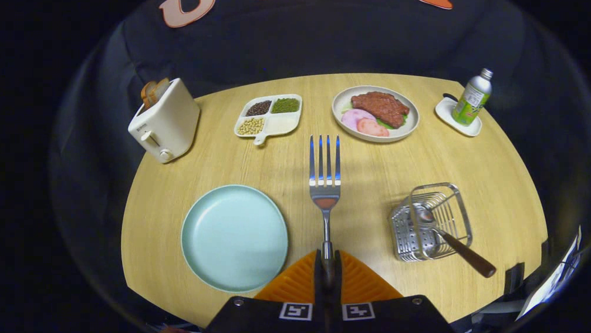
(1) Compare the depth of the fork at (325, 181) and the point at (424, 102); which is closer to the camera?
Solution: the fork at (325, 181)
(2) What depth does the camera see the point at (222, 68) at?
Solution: 656 mm
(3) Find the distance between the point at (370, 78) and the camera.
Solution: 545 mm
